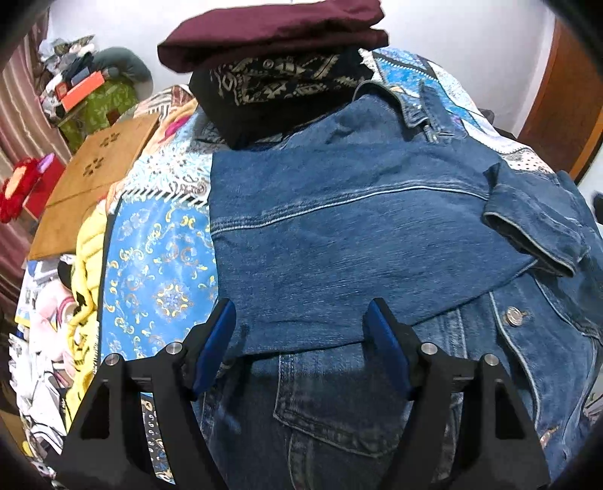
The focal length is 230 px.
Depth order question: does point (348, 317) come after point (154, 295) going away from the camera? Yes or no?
no

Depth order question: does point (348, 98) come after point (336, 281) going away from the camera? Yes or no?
yes

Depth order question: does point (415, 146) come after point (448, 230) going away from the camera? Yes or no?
yes

